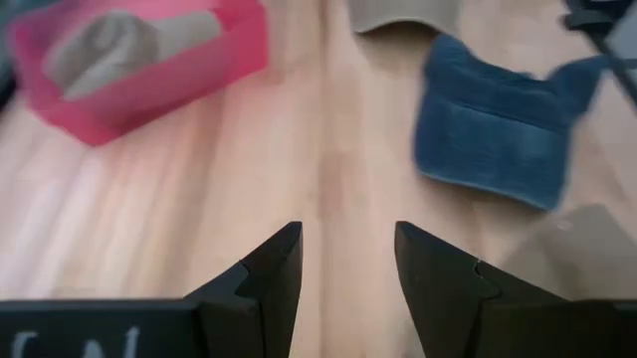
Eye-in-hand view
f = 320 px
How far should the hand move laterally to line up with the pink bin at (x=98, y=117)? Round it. Close to 24 centimetres left.
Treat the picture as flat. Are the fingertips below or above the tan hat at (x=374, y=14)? The fingertips appear below the tan hat at (x=374, y=14) in the picture.
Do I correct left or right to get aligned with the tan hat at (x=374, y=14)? Right, I think.
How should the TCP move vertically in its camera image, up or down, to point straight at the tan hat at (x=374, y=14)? Up, as the camera sees it.
